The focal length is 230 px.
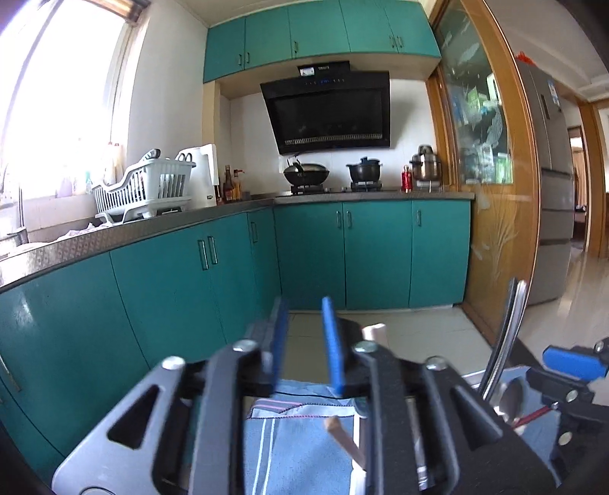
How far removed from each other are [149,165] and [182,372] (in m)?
0.684

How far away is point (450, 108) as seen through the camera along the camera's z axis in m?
1.305

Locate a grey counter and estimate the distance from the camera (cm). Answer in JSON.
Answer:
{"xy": [114, 236], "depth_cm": 36.5}

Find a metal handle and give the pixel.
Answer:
[506,335]

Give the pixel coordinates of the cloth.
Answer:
(297, 449)

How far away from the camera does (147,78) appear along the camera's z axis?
2.816 ft

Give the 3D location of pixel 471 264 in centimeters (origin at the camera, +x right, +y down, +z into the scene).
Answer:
(110.1, 15.1, 126.8)

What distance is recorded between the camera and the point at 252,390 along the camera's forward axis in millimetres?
68

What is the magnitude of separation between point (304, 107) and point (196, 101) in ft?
2.641

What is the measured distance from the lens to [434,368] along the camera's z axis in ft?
0.226

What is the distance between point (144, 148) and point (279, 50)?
3.731 ft

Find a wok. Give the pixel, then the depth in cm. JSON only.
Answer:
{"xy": [306, 174], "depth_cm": 148.9}

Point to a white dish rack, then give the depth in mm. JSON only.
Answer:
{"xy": [141, 190], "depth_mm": 572}

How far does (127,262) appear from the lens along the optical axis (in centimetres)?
41.3

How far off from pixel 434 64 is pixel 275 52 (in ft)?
3.932

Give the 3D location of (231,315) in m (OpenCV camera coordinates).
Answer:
(-0.295, 0.298, 0.878)

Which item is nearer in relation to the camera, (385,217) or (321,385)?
(321,385)

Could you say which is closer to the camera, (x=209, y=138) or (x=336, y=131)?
(x=209, y=138)

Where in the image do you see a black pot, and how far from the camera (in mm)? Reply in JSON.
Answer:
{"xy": [364, 169], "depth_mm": 1484}

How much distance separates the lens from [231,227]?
91.8 centimetres

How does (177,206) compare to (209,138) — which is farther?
(209,138)

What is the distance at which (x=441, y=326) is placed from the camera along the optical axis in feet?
3.944

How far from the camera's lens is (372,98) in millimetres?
1381
